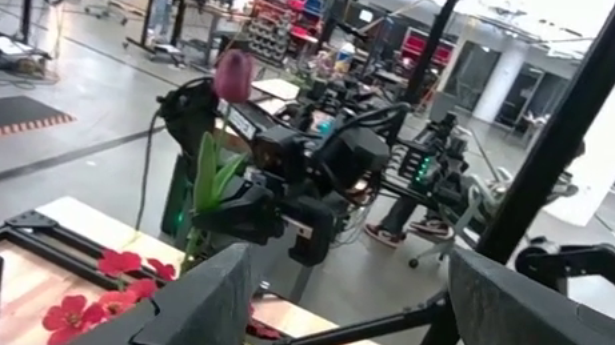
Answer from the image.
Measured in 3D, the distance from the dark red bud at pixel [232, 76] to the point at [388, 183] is 4.8 ft.
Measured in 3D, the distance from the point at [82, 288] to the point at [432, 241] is 9.7 ft.
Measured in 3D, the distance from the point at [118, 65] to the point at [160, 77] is 1.6 ft.
